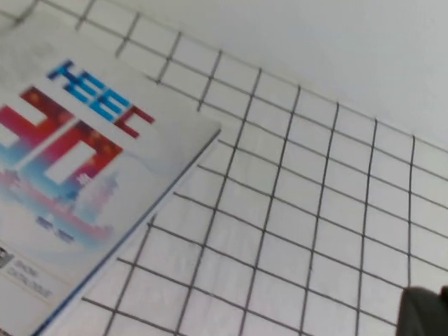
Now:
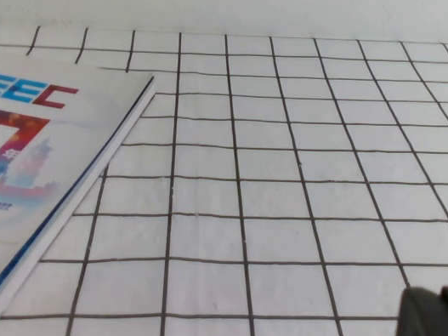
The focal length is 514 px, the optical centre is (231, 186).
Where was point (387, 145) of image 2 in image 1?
[388, 274]
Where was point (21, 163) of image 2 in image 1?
[90, 194]
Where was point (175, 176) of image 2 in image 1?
[206, 246]
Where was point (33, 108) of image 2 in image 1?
[113, 130]
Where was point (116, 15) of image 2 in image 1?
[211, 37]
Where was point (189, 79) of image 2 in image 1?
[251, 136]
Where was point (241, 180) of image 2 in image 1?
[258, 269]
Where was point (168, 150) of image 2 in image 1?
[209, 215]
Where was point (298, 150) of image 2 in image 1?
[315, 253]
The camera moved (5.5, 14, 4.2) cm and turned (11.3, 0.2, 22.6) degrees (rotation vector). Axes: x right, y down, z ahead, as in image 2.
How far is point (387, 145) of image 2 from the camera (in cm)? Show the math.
In image 1: (388, 274)
Lens distortion: small
Corrected for the turn = (388, 274) rotated by (-11.3, -0.2, -22.6) degrees = (436, 309)
Shift in y = 309 - 145 = 164 px
Pixels from centre = 309 - 186 = 123 px
Depth = (focal length · move down - pixels from centre · move ahead) / shift = (514 · 14 - 123 · 4.2) / 164 = (7196 - 516.6) / 164 = 6679.4 / 164 = 40.7 cm
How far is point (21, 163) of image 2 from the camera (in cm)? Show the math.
In image 1: (90, 194)
Lens distortion: small
Corrected for the turn = (90, 194) rotated by (-11.3, -0.2, -22.6) degrees = (118, 351)
Shift in y = 351 - 163 = 188 px
Pixels from centre = 351 - 186 = 165 px
Depth = (focal length · move down - pixels from centre · move ahead) / shift = (514 · 14 - 165 · 4.2) / 188 = (7196 - 693) / 188 = 6503 / 188 = 34.6 cm
